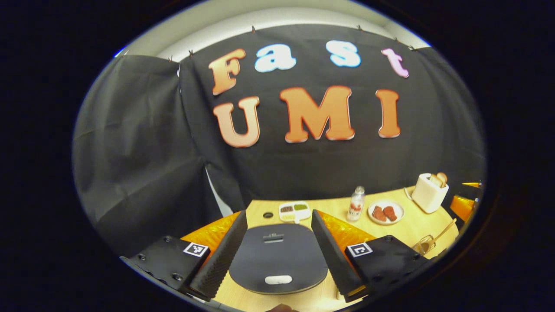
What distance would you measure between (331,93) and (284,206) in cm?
72.5

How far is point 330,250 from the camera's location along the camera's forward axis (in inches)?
3.02

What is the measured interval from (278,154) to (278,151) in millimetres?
22

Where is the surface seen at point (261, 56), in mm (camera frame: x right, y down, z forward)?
(-100, -700, 630)

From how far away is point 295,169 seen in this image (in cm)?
81.7

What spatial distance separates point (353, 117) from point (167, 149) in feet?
3.600

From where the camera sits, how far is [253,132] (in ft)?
2.702

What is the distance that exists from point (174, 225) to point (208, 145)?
73.0 centimetres

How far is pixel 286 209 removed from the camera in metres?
0.690

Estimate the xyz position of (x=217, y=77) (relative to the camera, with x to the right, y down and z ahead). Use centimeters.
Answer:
(-42.5, -64.1, 75.1)

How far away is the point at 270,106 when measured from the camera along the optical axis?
728 millimetres

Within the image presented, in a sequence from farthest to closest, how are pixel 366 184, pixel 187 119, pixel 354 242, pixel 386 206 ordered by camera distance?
1. pixel 187 119
2. pixel 366 184
3. pixel 386 206
4. pixel 354 242

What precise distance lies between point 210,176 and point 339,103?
3.636 ft

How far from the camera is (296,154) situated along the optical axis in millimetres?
781

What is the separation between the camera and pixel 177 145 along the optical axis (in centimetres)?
76.7

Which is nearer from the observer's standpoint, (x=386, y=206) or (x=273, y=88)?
(x=386, y=206)

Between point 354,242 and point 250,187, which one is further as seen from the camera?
point 250,187

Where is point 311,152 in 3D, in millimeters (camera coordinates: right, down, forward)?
(187, -34, 745)

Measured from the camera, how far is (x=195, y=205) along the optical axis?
82.4cm

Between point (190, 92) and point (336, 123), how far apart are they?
1092 mm

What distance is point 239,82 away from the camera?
2.397ft

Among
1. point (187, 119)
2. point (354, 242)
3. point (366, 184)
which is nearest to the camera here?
point (354, 242)

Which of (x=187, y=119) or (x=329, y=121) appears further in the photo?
(x=187, y=119)
